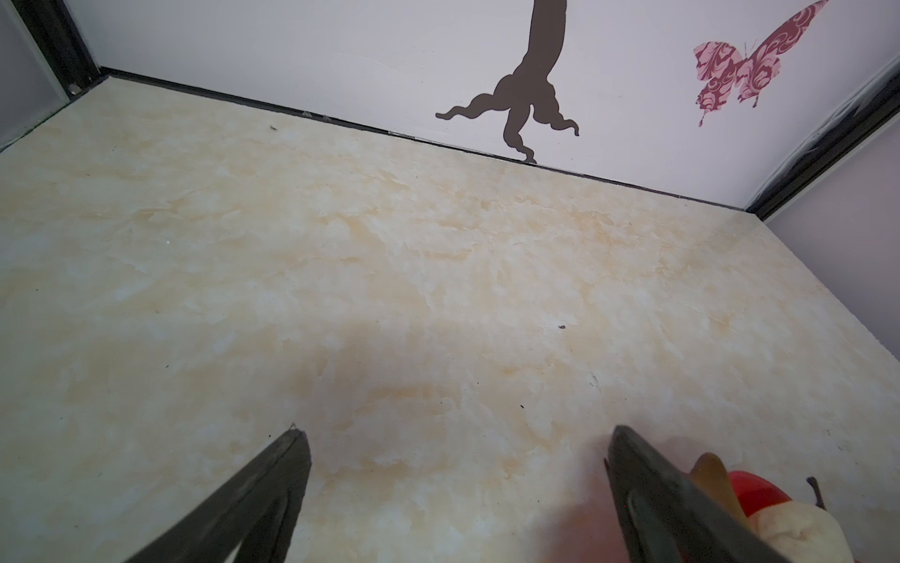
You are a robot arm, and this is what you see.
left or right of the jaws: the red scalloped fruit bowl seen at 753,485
right

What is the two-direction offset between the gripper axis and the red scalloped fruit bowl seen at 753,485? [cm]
right: 21.7 and down: 14.6

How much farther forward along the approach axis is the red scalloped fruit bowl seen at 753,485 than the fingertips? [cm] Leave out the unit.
7.5

